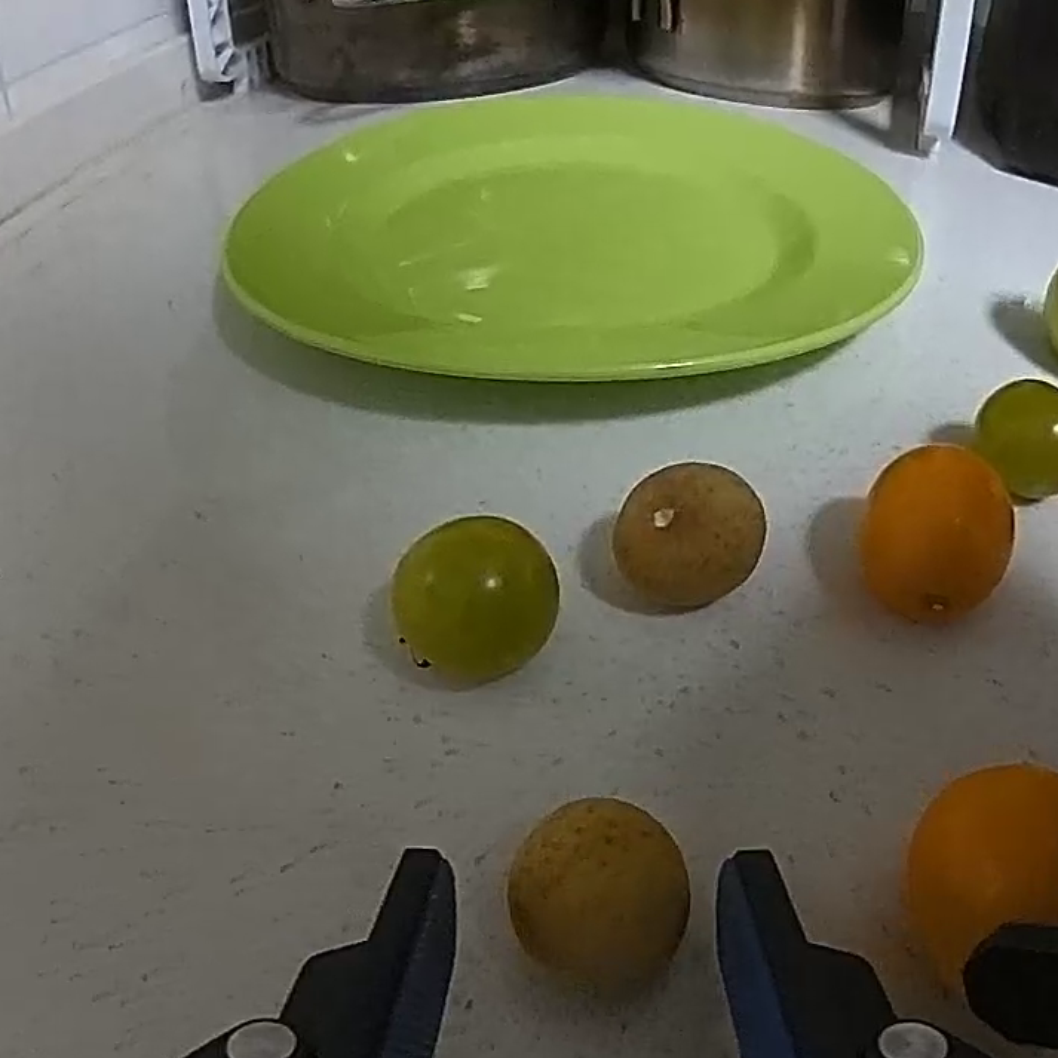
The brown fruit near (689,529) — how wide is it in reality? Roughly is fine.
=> Around 29 millimetres across.
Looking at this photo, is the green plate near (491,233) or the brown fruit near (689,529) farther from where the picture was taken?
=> It would be the green plate.
